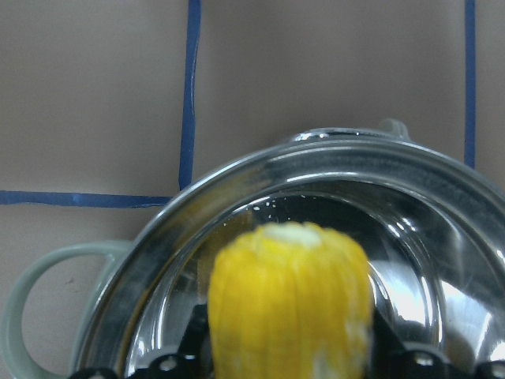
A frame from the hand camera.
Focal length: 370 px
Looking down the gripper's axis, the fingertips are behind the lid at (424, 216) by 4.8 centimetres.
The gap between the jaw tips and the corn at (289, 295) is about 3.2 centimetres.
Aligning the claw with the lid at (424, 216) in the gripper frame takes 8.2 centimetres to the right and 3.8 centimetres up.
